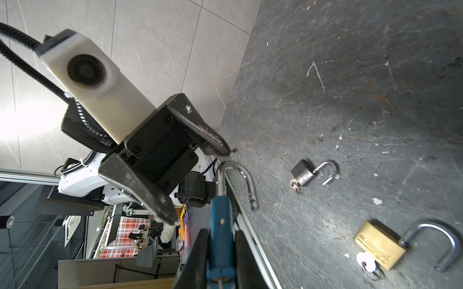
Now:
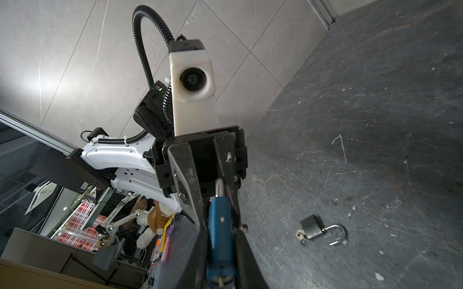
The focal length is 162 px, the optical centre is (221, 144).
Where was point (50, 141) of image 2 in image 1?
[37, 180]
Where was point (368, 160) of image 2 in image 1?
[346, 79]
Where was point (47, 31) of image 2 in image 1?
out of view
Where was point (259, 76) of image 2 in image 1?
[221, 33]
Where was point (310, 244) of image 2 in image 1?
[305, 190]
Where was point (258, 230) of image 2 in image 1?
[257, 193]
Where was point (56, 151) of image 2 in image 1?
[50, 186]
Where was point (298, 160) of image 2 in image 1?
[278, 108]
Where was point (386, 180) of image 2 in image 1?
[369, 94]
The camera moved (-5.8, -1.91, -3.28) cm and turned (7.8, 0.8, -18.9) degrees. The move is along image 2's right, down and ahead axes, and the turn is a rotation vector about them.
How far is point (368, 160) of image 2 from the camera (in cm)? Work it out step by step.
Same point in image 1: (346, 79)
Lens distortion: small
With the camera's turn undone = (346, 79) rotated by (-7.8, -0.8, 18.9) degrees = (349, 145)
Shift in x = 349 - 368 = -19 px
Pixels from centre = 349 - 221 = 128 px
Depth = (focal length * move right - pixels from centre * move ahead) / shift = (162 * (-5.8) - 128 * (-3.28)) / (-19) = (-939.6 - (-419.84)) / (-19) = -519.76 / (-19) = 27.4 cm
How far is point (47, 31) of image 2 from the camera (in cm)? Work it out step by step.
Same point in image 1: out of view, so can't triangulate
Depth ≈ 53.9 cm
